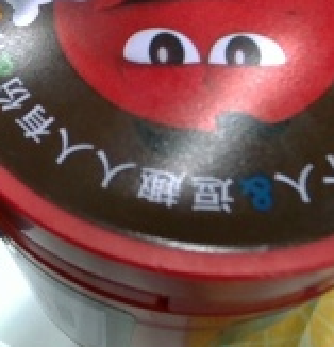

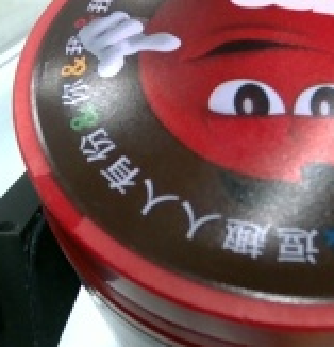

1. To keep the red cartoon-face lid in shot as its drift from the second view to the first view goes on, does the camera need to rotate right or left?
left
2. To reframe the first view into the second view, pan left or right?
left
